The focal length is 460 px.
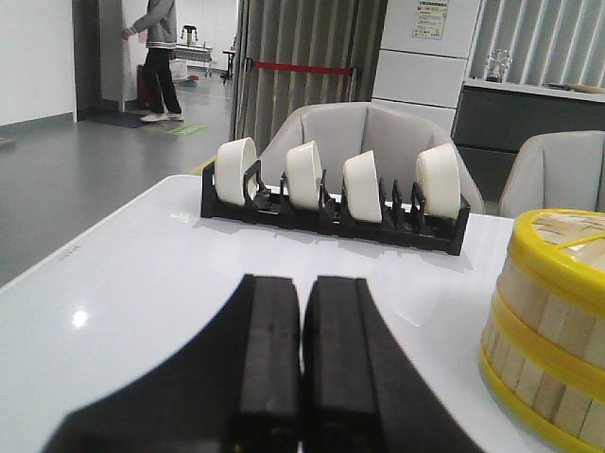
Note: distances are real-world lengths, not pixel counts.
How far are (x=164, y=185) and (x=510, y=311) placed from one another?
638 mm

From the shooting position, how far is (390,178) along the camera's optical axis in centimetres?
102.3

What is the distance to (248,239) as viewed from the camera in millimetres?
664

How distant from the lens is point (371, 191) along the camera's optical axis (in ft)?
2.214

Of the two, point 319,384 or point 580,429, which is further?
point 580,429

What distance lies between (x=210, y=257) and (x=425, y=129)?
618 mm

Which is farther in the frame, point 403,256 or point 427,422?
point 403,256

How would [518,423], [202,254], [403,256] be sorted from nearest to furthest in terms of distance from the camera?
[518,423] < [202,254] < [403,256]

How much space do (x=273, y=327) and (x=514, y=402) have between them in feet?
1.205

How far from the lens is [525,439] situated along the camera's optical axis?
0.362 m

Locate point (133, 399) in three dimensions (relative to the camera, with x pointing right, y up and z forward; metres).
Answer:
(-0.025, -0.028, 0.068)

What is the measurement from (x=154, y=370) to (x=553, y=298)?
349mm

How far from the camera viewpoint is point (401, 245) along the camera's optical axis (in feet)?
2.298

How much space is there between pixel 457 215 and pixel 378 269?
0.159 metres

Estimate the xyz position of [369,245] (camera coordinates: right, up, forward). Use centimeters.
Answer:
(9.9, -6.0, 69.4)

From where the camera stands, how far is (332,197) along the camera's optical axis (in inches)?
33.31

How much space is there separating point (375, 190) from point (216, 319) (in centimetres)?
59.8

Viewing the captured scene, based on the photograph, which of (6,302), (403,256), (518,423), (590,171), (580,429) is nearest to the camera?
(580,429)

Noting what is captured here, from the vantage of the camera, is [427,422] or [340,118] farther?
[340,118]

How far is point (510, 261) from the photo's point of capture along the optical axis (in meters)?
0.406

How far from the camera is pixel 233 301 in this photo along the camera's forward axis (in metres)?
0.100

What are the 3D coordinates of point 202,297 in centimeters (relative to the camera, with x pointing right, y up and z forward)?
(-10.9, -10.0, 50.1)

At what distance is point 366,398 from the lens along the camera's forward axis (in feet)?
0.246
